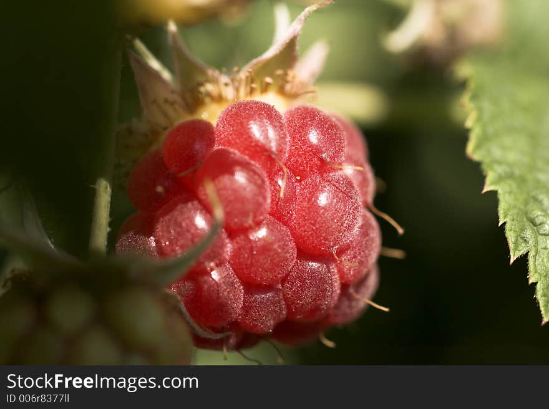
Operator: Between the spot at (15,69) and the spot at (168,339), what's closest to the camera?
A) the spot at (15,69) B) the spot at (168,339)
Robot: B)
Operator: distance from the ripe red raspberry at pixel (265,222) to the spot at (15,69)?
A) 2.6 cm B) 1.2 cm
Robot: A)
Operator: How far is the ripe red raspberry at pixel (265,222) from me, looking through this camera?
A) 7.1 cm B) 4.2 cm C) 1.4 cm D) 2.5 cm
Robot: A)
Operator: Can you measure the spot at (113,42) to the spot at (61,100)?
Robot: 0.8 cm
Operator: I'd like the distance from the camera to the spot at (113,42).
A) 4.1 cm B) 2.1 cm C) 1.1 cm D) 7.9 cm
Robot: D)
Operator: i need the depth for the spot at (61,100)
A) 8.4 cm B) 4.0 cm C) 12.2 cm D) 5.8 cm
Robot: A)
